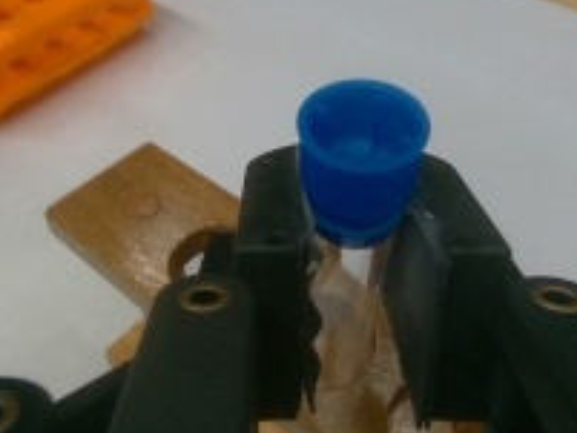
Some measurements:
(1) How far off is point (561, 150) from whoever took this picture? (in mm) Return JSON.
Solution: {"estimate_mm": 288}
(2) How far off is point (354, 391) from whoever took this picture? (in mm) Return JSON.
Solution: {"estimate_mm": 102}
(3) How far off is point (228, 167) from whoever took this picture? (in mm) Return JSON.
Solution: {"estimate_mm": 286}
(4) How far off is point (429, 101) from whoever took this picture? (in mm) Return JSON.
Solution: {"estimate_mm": 314}
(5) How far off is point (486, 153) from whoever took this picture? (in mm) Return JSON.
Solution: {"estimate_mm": 288}
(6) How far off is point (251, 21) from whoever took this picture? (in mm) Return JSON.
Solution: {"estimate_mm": 368}
